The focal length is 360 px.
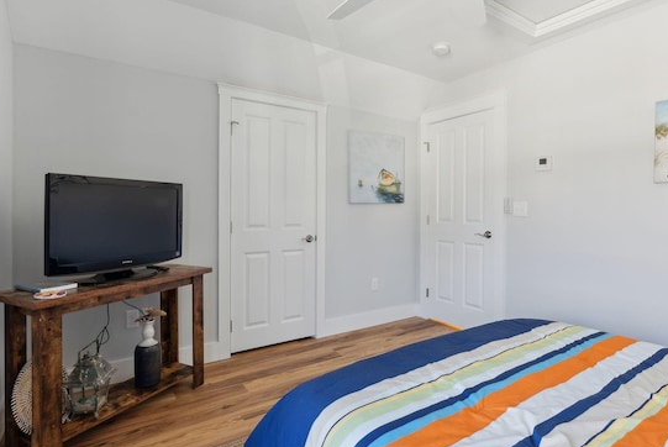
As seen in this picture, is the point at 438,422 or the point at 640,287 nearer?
the point at 438,422

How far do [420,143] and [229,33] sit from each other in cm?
224

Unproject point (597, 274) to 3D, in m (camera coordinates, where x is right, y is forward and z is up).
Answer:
(1.91, 2.63, -0.37)

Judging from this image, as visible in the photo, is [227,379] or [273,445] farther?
[227,379]

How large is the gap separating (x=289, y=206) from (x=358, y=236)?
2.68 feet

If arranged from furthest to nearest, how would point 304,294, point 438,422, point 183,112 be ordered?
point 304,294 → point 183,112 → point 438,422

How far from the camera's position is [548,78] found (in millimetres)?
2868

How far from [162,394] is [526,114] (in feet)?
11.2

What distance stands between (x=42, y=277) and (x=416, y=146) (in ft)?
11.1

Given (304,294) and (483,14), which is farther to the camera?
(304,294)

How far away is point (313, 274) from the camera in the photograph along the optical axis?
3.33 m

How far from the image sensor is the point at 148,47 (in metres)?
2.41

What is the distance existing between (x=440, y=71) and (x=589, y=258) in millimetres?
2046

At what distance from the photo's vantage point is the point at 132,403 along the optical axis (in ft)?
6.48

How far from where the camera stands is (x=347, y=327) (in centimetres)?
353

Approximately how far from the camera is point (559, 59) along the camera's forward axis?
9.19 feet

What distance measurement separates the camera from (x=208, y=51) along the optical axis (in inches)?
101

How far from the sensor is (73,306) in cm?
169

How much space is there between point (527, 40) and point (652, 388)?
260 cm

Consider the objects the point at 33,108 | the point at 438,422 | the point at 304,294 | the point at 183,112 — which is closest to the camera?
the point at 438,422

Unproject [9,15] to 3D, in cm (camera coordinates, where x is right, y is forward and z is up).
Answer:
(-179, 201, 115)

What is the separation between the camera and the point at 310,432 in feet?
3.19

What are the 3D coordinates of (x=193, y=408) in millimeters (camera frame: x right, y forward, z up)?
(-829, 2149, -1086)
